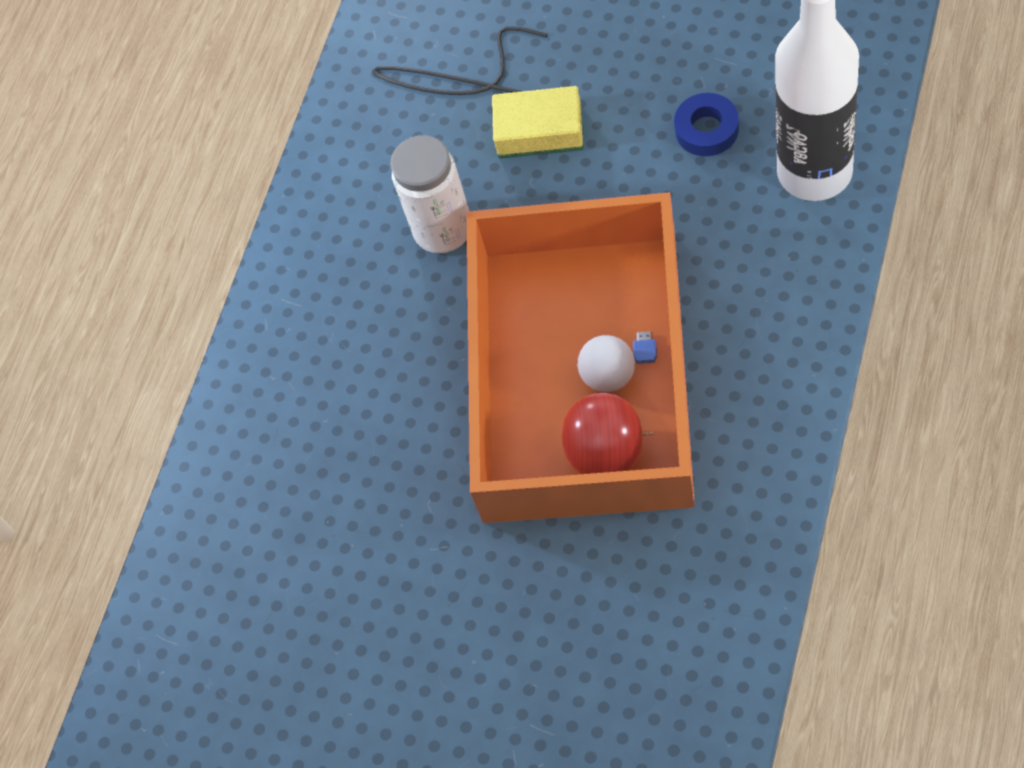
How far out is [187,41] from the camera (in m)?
3.216

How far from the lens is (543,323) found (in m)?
1.768

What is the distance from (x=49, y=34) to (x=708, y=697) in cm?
217.8

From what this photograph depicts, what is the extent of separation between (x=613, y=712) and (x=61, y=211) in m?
1.834

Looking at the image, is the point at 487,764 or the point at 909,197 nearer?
the point at 487,764

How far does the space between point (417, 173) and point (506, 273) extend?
0.497 ft

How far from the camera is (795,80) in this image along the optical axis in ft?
5.336

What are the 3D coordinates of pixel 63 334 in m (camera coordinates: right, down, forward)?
(-0.749, -0.083, 2.975)

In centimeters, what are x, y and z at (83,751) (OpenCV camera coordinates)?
(-39.4, 33.8, 164.0)

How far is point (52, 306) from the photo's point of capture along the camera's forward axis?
3.003 m

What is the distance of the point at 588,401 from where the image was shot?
64.59 inches

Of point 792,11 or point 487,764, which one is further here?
point 792,11

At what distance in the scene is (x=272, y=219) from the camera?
73.73 inches

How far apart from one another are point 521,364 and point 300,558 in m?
0.286

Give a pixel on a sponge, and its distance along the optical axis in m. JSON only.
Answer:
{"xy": [537, 122], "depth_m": 1.837}

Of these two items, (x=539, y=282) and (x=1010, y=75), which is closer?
(x=539, y=282)

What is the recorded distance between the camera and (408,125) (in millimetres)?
1902

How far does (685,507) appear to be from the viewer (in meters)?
1.661
